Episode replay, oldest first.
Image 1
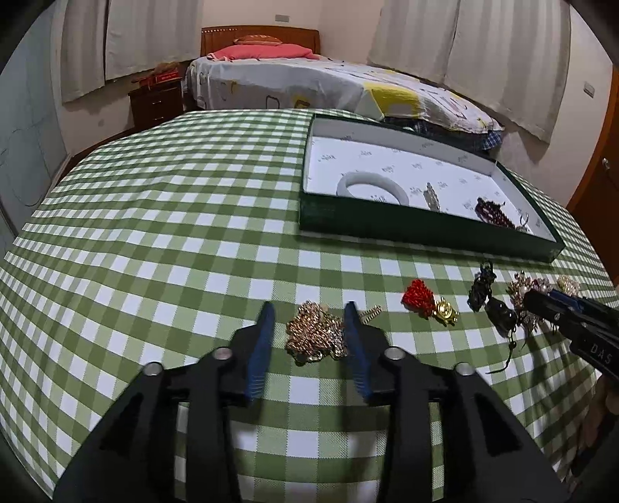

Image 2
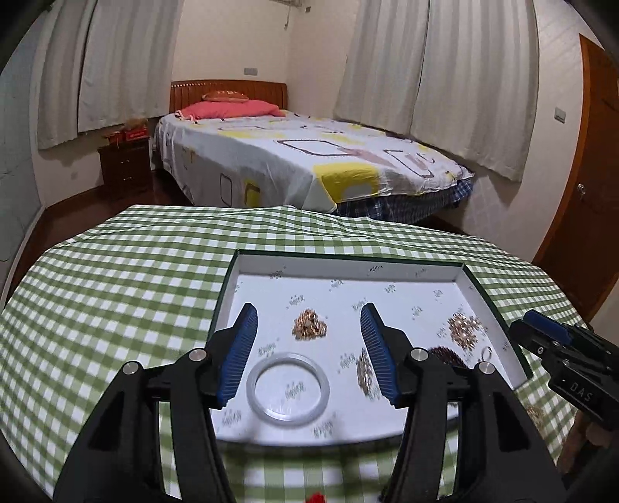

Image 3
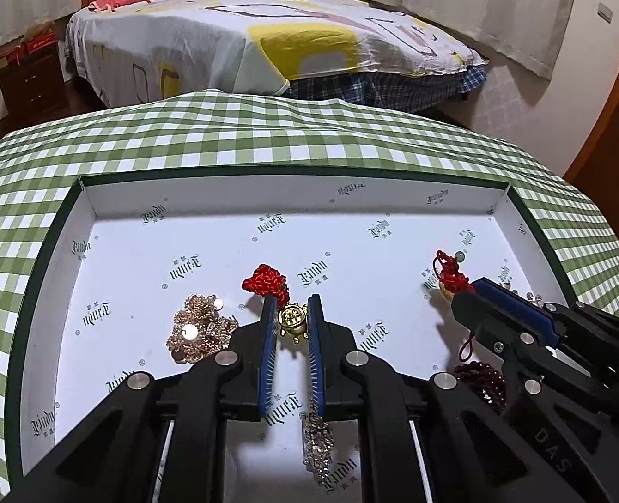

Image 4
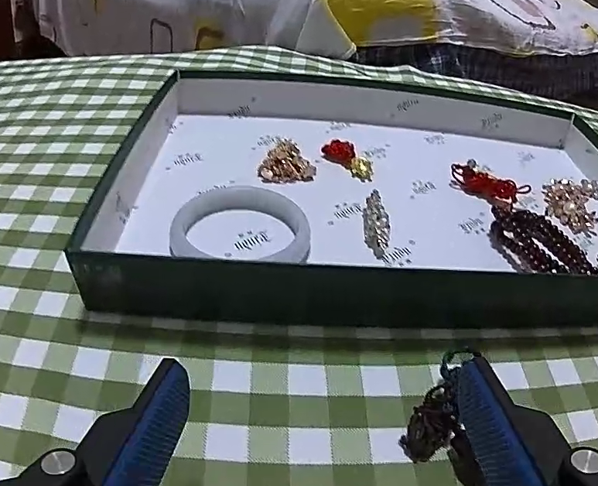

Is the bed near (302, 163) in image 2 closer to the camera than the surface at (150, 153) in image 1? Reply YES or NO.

NO

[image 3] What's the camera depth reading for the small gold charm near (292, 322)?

Approximately 0.132 m

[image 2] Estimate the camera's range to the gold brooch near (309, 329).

Approximately 0.233 m

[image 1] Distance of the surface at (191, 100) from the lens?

Approximately 1.685 m

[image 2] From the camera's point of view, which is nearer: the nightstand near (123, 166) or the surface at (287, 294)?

The surface at (287, 294)

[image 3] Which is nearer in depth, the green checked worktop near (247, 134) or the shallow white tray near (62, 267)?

The shallow white tray

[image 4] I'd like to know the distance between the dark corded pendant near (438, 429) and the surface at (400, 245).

Approximately 0.110 m

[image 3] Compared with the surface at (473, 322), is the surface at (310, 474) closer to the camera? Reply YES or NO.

YES

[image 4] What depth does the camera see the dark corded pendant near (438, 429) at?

Approximately 0.156 m

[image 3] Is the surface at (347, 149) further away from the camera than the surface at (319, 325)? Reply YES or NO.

YES

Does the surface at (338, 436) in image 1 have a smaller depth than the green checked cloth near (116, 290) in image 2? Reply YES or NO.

YES

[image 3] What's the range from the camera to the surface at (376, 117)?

Approximately 0.341 m

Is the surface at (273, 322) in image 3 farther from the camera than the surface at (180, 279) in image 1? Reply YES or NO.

NO

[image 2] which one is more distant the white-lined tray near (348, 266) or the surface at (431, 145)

The surface at (431, 145)

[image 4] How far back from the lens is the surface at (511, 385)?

Approximately 0.179 m

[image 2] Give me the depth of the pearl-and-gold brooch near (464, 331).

Approximately 0.239 m

